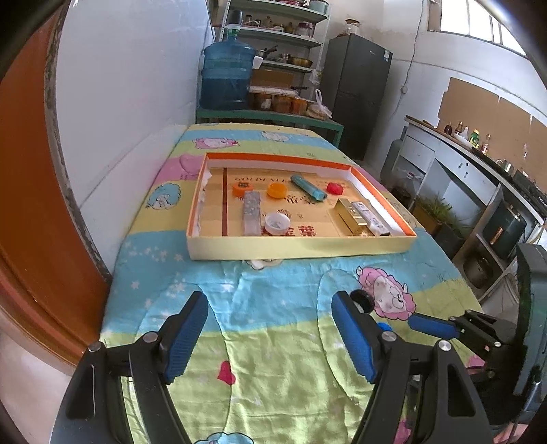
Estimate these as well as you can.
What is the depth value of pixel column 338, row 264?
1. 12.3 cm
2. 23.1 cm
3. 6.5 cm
2. 23.1 cm
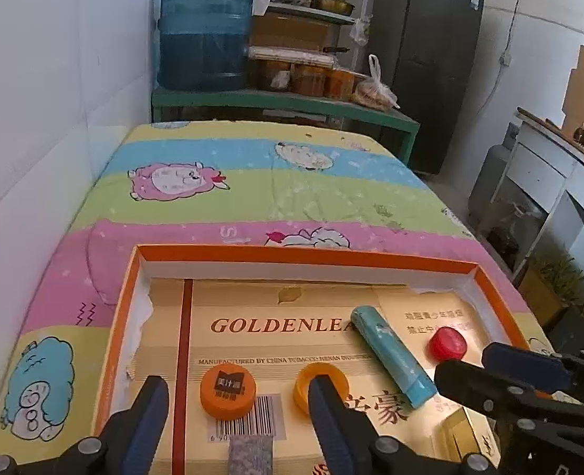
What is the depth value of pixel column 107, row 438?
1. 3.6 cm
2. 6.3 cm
2. 6.3 cm
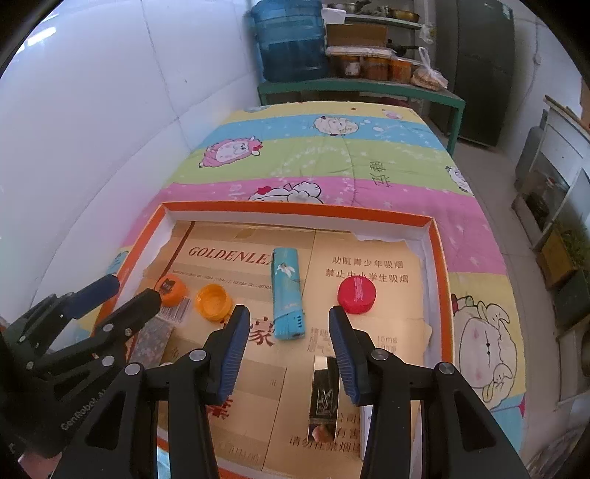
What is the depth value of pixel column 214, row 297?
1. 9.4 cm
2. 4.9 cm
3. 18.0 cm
3. 18.0 cm
